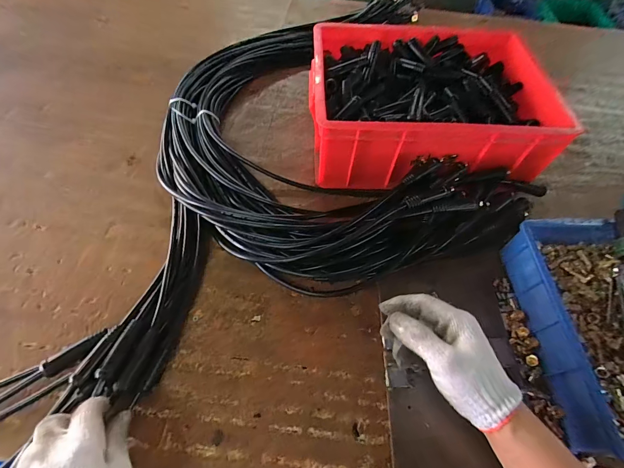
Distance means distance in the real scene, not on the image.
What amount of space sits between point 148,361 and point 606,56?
1.359m

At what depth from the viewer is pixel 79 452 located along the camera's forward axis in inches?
10.91

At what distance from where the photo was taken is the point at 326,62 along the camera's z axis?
559mm

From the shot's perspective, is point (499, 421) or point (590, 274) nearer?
point (499, 421)

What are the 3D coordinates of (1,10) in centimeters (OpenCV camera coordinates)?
(-80.3, -57.9, 83.9)

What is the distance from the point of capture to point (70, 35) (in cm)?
79.4

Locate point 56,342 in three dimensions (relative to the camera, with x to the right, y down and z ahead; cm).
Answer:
(-33.7, 14.3, 42.8)

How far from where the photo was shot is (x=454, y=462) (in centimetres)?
39.7

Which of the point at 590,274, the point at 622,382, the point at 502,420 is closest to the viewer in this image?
the point at 502,420

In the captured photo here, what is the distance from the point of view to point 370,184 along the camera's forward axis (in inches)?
23.07

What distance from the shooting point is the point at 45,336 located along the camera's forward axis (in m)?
0.432

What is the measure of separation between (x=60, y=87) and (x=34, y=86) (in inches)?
2.07

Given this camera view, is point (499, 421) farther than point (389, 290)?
No

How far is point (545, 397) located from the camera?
41.0cm

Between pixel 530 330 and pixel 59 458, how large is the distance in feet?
1.779

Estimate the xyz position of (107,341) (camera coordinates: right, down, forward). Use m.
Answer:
(-0.248, 0.131, 0.393)

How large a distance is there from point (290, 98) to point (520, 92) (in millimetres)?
454

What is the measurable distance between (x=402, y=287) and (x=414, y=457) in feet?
0.723

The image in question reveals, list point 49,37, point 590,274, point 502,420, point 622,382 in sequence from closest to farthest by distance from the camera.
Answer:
point 502,420, point 622,382, point 590,274, point 49,37

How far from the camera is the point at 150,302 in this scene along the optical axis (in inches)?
16.89

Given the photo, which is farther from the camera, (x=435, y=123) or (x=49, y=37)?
(x=49, y=37)

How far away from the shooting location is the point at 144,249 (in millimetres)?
505

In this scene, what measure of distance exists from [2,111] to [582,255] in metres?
1.078
